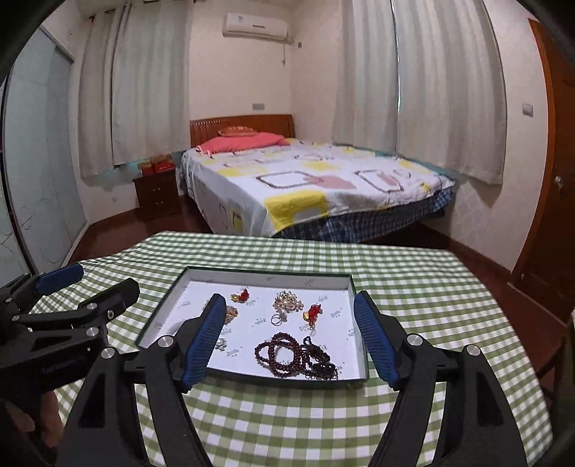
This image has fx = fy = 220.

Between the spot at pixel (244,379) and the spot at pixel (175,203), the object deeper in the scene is the spot at pixel (175,203).
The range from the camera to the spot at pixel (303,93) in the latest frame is 2.4m.
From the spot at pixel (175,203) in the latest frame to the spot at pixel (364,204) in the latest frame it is 2.0m.
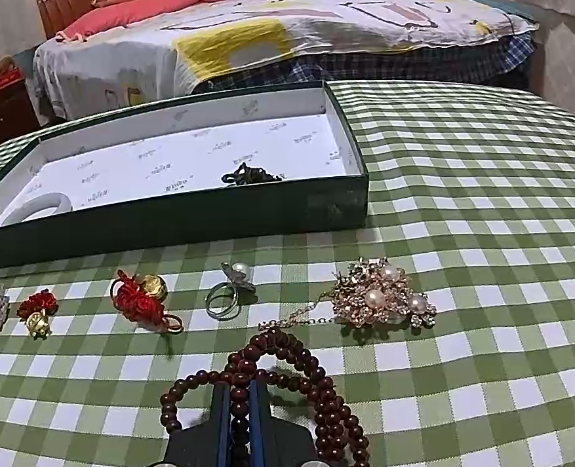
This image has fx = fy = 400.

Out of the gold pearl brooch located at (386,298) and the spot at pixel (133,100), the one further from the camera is the spot at pixel (133,100).
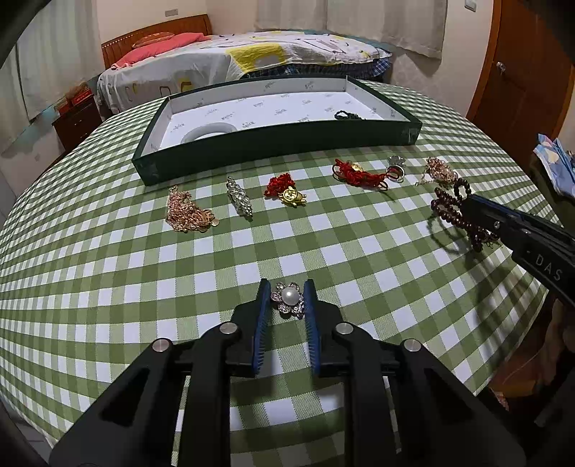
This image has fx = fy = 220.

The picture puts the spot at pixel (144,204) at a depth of 0.2m.
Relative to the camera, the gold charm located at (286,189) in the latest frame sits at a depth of 0.2m.
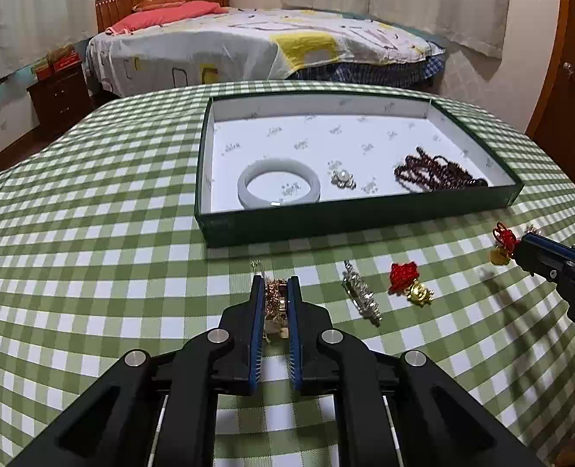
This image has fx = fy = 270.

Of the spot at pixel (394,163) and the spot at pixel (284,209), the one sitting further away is the spot at pixel (394,163).
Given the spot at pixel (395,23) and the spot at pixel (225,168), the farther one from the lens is the spot at pixel (395,23).
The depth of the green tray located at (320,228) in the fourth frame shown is 0.2m.
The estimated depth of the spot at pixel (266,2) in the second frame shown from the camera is 1.3m.
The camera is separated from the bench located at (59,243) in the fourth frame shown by 0.2m.
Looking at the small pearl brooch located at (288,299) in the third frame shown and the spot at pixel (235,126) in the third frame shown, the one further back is the spot at pixel (235,126) in the third frame shown.
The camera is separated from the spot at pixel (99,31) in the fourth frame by 1.3m.
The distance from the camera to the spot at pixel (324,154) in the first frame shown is 1.6m.
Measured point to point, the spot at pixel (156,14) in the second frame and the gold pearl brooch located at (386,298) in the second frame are 2.3m apart.
